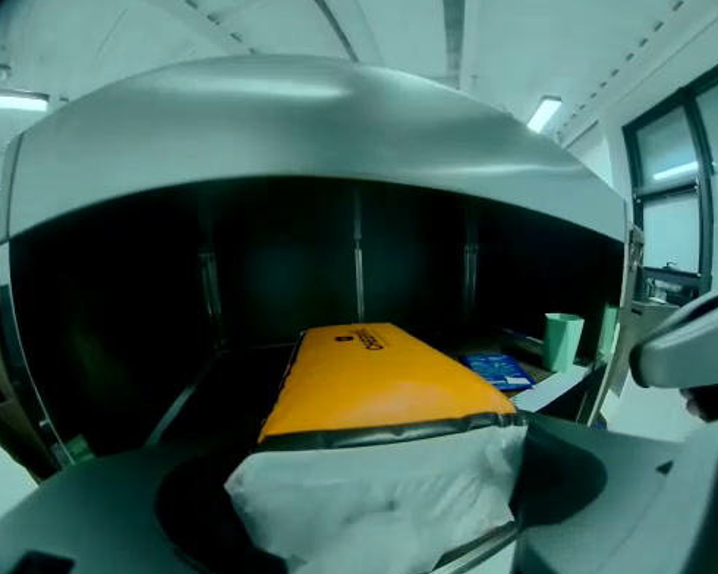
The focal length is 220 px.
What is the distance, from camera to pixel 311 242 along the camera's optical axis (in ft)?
1.76

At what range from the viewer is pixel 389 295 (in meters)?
0.60

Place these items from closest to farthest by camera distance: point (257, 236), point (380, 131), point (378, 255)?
1. point (380, 131)
2. point (257, 236)
3. point (378, 255)

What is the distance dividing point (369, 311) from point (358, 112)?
0.51 metres

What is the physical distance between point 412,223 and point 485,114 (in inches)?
18.86

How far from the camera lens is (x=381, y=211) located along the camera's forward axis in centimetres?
57.2

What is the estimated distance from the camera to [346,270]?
1.852ft

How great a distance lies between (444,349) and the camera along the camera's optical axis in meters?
0.42

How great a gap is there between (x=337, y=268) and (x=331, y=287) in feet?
0.16

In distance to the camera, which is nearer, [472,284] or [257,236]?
[257,236]

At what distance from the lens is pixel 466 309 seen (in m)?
0.66

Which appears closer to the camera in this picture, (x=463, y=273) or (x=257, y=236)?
(x=257, y=236)

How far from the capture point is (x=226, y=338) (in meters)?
0.50

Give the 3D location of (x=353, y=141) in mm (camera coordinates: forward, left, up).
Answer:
(108, 4, 77)

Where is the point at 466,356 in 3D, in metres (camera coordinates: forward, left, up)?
(0.369, -0.201, -0.129)

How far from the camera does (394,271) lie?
595 mm

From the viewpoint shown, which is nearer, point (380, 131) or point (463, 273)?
point (380, 131)

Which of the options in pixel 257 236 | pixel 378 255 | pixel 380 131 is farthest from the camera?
pixel 378 255

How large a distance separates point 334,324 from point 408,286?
22.7 centimetres

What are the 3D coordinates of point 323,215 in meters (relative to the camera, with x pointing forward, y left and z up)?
(0.540, 0.089, 0.175)

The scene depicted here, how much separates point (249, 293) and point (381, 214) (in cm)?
38.4

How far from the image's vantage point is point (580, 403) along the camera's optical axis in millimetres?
285

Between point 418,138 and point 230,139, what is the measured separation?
3.94 inches
